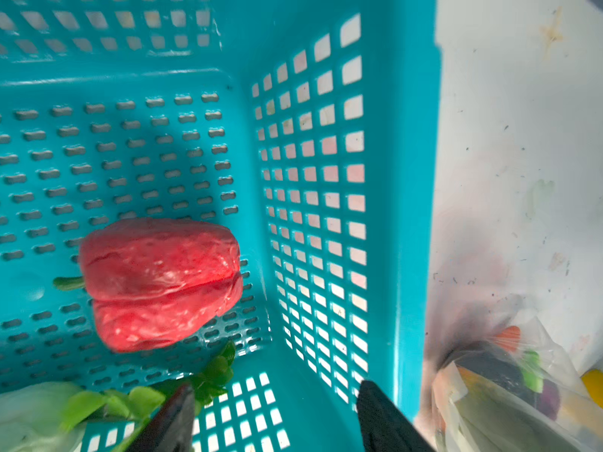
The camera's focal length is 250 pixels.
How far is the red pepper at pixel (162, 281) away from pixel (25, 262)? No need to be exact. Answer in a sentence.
That's roughly 93 mm.
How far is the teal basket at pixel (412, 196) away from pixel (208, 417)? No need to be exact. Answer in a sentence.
That's roughly 182 mm.
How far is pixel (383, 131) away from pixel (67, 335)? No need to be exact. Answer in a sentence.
That's roughly 203 mm.
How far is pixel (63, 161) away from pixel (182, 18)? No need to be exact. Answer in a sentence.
That's roughly 92 mm.
